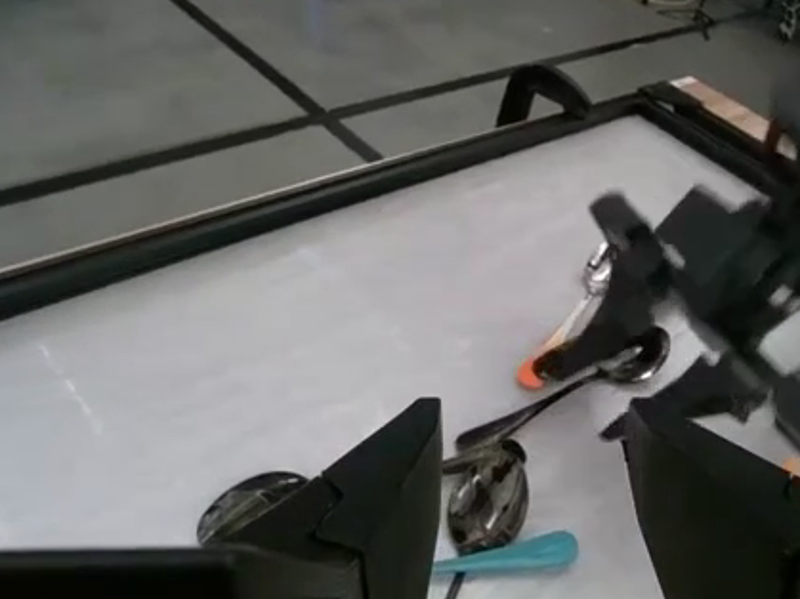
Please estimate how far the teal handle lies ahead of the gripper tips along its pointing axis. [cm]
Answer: 14.9
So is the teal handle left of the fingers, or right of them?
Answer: right
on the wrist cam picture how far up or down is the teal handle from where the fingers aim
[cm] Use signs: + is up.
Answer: -15.5
